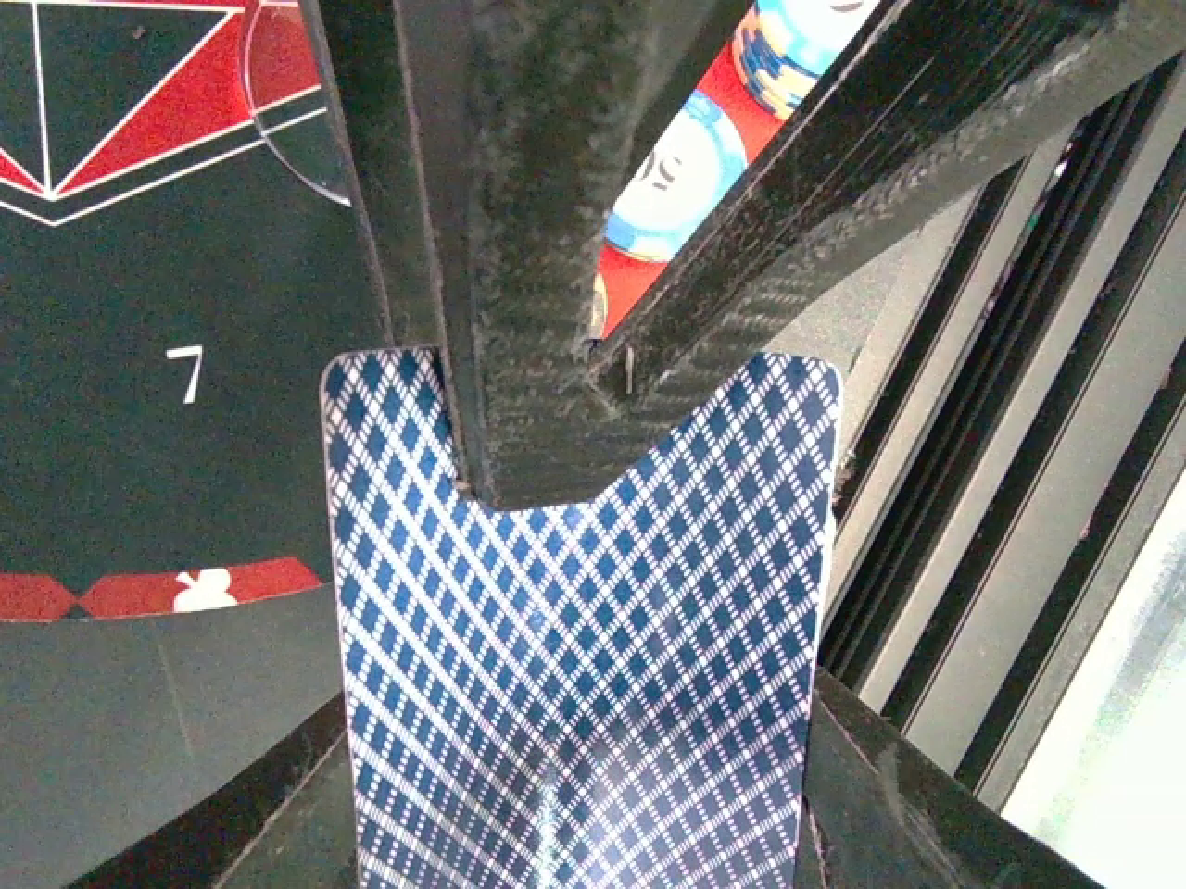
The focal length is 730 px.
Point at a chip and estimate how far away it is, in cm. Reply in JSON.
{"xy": [693, 165], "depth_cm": 16.7}
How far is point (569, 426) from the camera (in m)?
0.067
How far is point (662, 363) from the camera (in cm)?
6.7
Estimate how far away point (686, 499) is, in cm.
7.6
